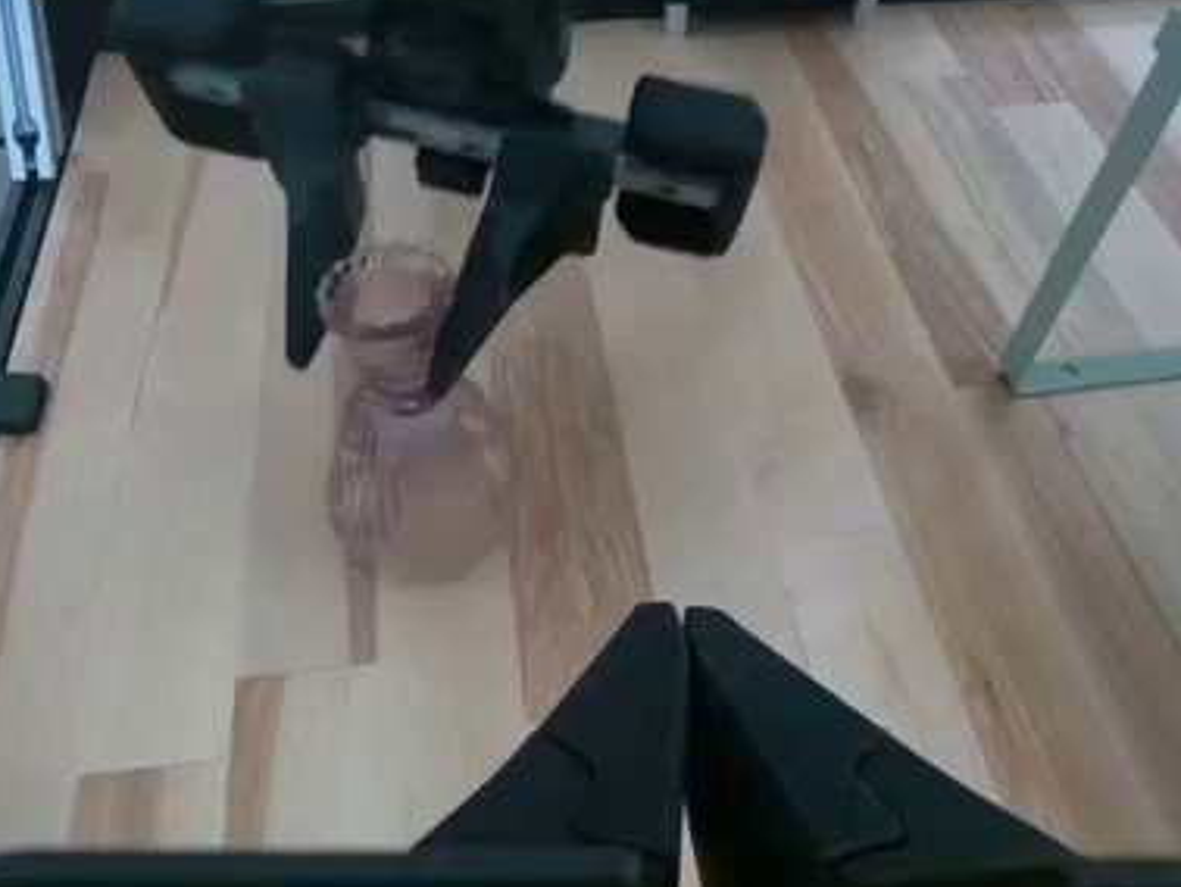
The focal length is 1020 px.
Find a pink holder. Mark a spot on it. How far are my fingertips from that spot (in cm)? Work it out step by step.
Where the fingertips would meet: pixel (686, 649), depth ≈ 10.9 cm
Pink holder: pixel (410, 429), depth ≈ 31.5 cm
Ahead = object depth - fingertip depth = 31.5 - 10.9 = 20.6 cm
Right of the fingertips ≈ -6.5 cm
Down from the fingertips ≈ -3.3 cm
Straight-line distance = √(ahead² + right² + down²) = √(20.6² + (-6.5)² + (-3.3)²) = 21.9 cm
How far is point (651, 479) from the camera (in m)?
0.366
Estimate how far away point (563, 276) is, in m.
0.433
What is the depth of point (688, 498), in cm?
36.0
